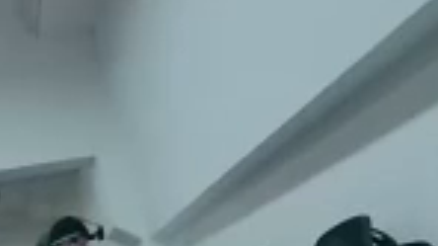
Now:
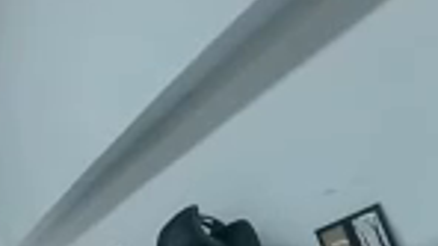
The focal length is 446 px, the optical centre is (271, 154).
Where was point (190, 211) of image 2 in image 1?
[358, 222]
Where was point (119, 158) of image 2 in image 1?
[280, 150]
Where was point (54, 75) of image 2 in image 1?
[217, 53]
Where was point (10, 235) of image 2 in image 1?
[155, 216]
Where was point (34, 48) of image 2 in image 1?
[197, 24]
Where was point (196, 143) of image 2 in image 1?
[372, 142]
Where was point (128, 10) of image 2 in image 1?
out of view
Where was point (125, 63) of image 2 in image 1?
[298, 41]
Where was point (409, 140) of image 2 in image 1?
out of view
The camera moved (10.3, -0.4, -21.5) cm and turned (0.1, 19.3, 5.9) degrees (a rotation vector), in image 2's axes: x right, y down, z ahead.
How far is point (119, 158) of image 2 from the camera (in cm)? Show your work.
Match in image 1: (280, 150)
Lens distortion: small
Corrected for the turn = (280, 150) rotated by (-0.1, -19.3, -5.9) degrees = (125, 158)
Disparity in x = 125 − 119 = 6 px, too small to triangulate
Estimated depth ≈ 169.4 cm
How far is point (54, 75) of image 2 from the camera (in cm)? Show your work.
Match in image 1: (217, 53)
Lens distortion: too large to triangulate
Estimated depth ≈ 163.8 cm
